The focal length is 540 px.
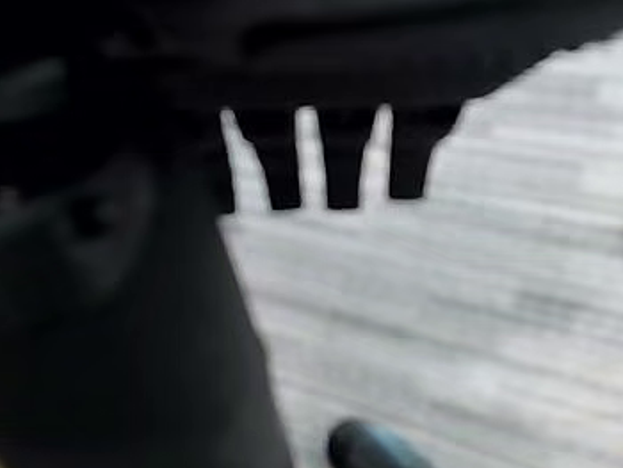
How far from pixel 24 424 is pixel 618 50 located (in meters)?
0.674

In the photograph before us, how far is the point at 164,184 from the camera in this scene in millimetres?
73

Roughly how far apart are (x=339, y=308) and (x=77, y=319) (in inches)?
20.62

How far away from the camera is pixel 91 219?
0.067m

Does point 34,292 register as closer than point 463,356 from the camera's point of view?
Yes

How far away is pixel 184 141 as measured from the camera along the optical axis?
0.075m

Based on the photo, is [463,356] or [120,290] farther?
[463,356]

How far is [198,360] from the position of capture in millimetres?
83

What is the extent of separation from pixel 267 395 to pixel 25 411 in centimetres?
3.9

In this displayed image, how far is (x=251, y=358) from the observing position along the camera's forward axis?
0.094 meters

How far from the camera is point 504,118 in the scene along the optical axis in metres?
0.596

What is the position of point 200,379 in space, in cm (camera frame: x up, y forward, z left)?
(-2.2, 8.4, 1.7)

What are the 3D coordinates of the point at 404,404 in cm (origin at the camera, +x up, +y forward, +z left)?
(-17.0, 53.7, -9.4)

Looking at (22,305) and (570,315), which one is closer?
(22,305)

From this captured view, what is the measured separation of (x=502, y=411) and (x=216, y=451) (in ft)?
1.589

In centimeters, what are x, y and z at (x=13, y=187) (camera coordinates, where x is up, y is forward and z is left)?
(0.6, 6.8, 3.7)

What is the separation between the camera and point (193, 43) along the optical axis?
5.6 centimetres

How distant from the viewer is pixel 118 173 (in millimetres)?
68

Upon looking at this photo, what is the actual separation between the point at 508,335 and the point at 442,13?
0.526 meters

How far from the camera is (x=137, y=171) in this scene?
2.70 inches

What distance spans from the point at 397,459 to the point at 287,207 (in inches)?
17.06
